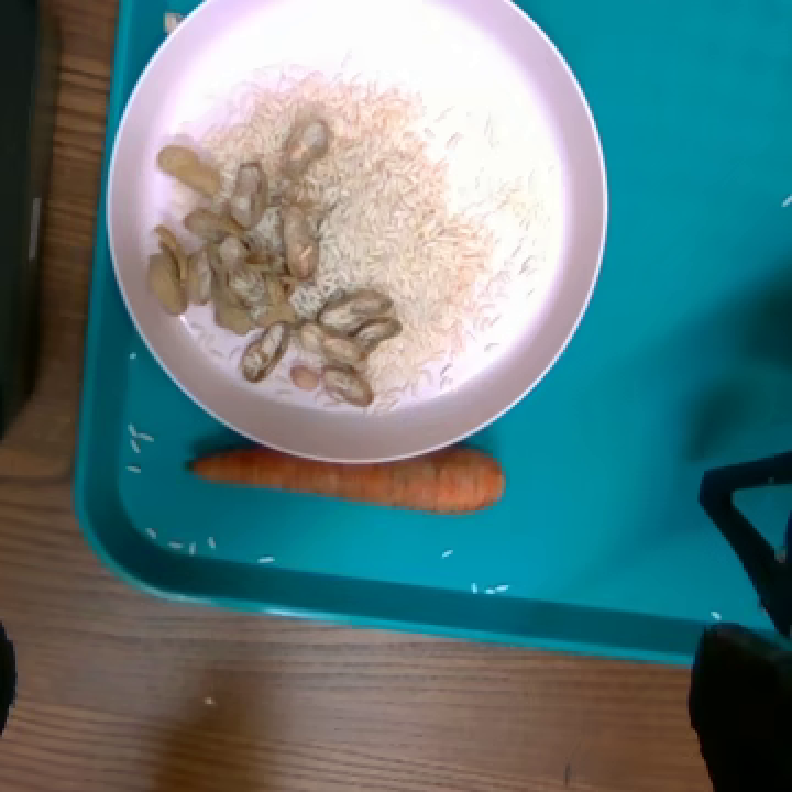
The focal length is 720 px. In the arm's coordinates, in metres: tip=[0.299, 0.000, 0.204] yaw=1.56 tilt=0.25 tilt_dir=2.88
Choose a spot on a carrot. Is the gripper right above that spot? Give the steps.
Carrot: pixel (447, 482)
Spot straight below the gripper: (320, 375)
Error right in the image ~ 0.051 m
Error up in the image ~ -0.041 m
Image right, in the arm's axes = (cos(yaw), sin(yaw)) = (cos(1.56), sin(1.56)) = (0.011, 1.000)
Image up, in the arm's axes = (-sin(yaw), cos(yaw)) = (-1.000, 0.011)
Move = error right * image right + error up * image up = 0.051 * (0.011, 1.000) + (-0.041) * (-1.000, 0.011) = (0.042, 0.051) m
Goal = tip + move = (0.299, 0.000) + (0.042, 0.051) = (0.341, 0.051) m
Length of the move = sqrt(0.042**2 + 0.051**2) = 0.066 m
Lined up (within 0.02 m)? 0.066 >= 0.02, so no
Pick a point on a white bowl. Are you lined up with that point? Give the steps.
White bowl: pixel (443, 45)
Spot straight below the gripper: (320, 375)
Error right in the image ~ 0.046 m
Error up in the image ~ 0.127 m
Image right, in the arm's axes = (cos(yaw), sin(yaw)) = (cos(1.56), sin(1.56)) = (0.011, 1.000)
Image up, in the arm's axes = (-sin(yaw), cos(yaw)) = (-1.000, 0.011)
Move = error right * image right + error up * image up = 0.046 * (0.011, 1.000) + 0.127 * (-1.000, 0.011) = (-0.126, 0.047) m
Goal = tip + move = (0.299, 0.000) + (-0.126, 0.047) = (0.173, 0.047) m
Length of the move = sqrt((-0.126)**2 + 0.047**2) = 0.134 m
Lined up (within 0.02 m)? 0.134 >= 0.02, so no
